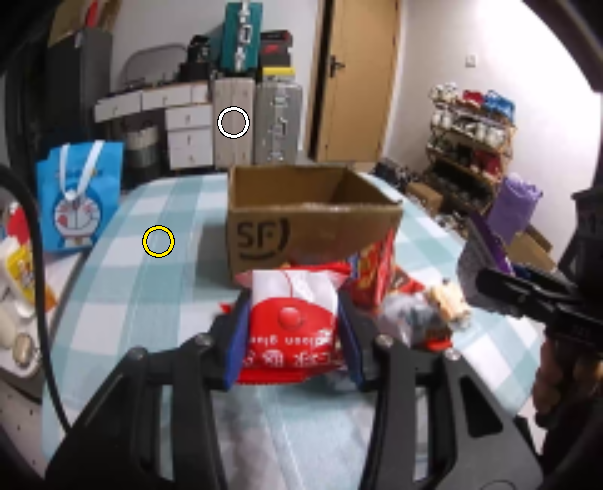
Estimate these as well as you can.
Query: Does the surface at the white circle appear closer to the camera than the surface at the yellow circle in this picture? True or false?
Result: false
